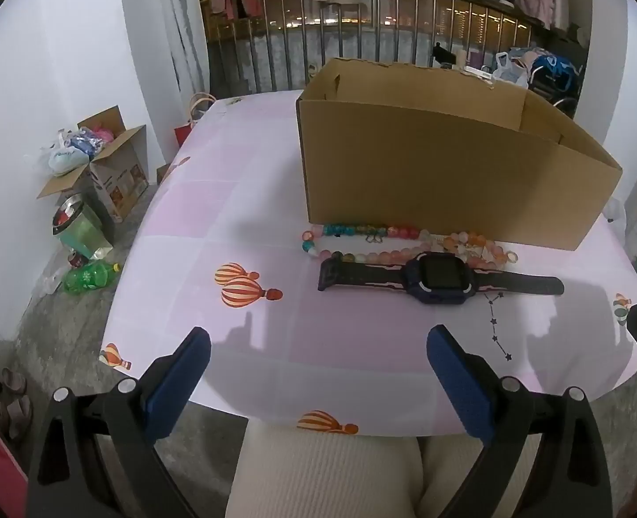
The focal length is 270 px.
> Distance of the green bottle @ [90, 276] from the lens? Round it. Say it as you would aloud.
Thirty-one inches.
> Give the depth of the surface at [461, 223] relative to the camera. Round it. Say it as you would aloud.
Eight inches.
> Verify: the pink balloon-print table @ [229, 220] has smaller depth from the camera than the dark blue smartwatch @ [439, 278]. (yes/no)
No.
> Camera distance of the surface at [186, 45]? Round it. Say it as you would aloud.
Thirty-five inches.
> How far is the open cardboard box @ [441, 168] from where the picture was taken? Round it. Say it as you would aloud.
Seven inches.
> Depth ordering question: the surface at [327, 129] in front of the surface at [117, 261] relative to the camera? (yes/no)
Yes.
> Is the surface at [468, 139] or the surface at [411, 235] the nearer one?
The surface at [468, 139].
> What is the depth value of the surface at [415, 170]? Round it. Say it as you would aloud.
Seven inches.
